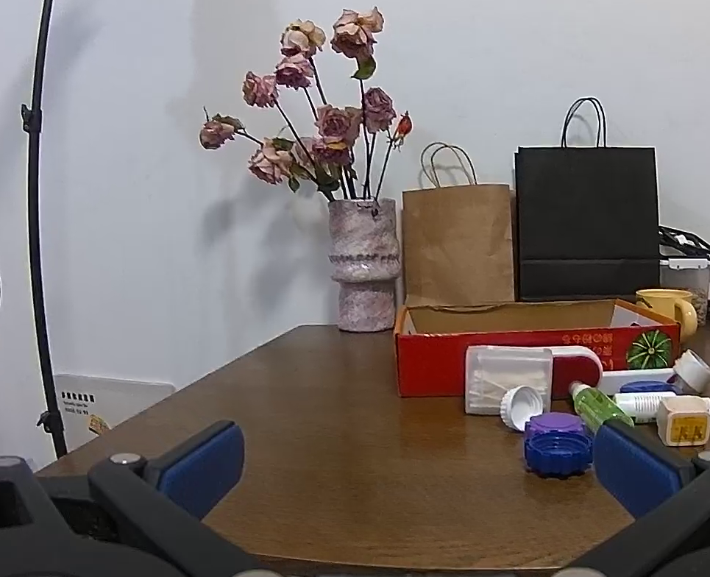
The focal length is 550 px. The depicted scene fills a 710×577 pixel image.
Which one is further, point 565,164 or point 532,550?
point 565,164

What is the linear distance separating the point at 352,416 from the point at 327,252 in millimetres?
616

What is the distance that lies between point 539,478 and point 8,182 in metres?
1.563

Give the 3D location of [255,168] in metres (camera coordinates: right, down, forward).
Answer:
(-0.169, -0.201, 0.901)

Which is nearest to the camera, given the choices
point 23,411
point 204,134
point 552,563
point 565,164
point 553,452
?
point 552,563

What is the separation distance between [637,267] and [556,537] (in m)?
0.703

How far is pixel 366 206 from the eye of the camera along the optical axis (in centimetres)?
96.4

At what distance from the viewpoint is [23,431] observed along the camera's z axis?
1.422 meters

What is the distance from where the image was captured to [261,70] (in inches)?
44.01

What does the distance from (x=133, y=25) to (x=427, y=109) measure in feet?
2.576

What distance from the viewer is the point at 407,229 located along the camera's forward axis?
1038 millimetres

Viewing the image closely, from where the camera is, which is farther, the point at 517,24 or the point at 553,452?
the point at 517,24

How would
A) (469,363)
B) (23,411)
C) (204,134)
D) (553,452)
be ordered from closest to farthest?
(553,452)
(469,363)
(204,134)
(23,411)

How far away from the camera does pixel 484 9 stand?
986mm

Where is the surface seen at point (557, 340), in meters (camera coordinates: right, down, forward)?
(0.217, 0.056, 0.563)

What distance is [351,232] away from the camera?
0.973 m

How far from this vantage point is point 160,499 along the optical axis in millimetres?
82

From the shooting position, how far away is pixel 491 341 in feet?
1.872

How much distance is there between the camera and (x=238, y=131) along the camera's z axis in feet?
3.252

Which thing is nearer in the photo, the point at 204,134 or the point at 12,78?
the point at 204,134

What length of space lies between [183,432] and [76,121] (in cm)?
109.3

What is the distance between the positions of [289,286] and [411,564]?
2.949ft

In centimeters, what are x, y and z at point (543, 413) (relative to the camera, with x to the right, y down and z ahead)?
(17.7, 12.0, 49.1)
